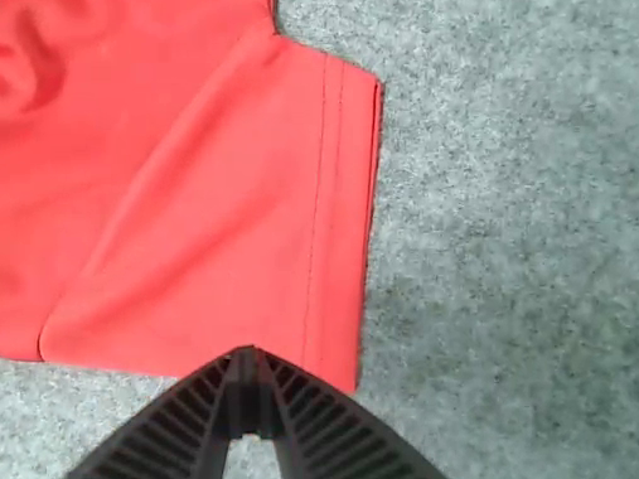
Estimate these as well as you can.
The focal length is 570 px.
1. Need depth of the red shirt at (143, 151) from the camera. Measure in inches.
It's about 7.5 in away.
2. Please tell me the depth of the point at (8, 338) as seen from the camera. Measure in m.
Approximately 0.182 m.
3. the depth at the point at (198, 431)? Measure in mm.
Roughly 100 mm.
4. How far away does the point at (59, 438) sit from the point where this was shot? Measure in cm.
Approximately 18.8 cm.
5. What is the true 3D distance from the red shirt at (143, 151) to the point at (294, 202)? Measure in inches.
About 2.1 in.
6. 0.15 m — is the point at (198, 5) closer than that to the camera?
No
